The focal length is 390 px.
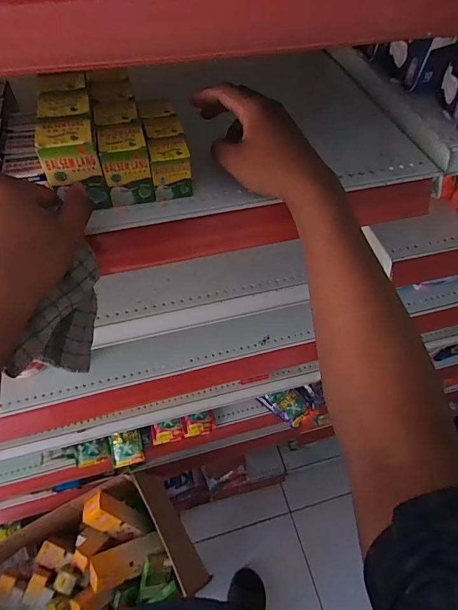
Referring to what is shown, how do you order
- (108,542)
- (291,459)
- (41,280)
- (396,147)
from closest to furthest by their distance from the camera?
1. (41,280)
2. (396,147)
3. (108,542)
4. (291,459)

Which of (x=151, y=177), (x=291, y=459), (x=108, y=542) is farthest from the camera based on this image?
(x=291, y=459)

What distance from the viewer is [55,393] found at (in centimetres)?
60.5

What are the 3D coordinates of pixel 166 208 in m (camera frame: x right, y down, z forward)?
(-0.063, -0.097, 0.386)

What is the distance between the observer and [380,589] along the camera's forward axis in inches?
10.00

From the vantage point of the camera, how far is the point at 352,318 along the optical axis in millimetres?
321

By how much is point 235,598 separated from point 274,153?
1423 millimetres

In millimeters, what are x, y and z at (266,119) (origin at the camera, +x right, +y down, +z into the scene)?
(33, -167, 347)

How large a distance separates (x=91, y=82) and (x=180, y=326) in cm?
31.6

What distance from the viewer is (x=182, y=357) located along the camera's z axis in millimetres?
646

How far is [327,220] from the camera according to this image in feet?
1.09

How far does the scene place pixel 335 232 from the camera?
33.2 cm

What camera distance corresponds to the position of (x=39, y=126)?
323 millimetres

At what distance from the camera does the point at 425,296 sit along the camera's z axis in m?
0.73

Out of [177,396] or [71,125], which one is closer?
[71,125]

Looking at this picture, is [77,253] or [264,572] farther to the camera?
[264,572]

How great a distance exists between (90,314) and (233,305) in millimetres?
251

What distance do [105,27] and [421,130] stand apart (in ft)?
1.22

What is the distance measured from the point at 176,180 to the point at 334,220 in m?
0.15

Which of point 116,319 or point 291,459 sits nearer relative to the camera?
point 116,319

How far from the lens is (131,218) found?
380 mm

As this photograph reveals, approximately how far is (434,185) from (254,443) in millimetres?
1154

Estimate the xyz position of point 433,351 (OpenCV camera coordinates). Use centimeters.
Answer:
(51.8, 11.7, 97.6)
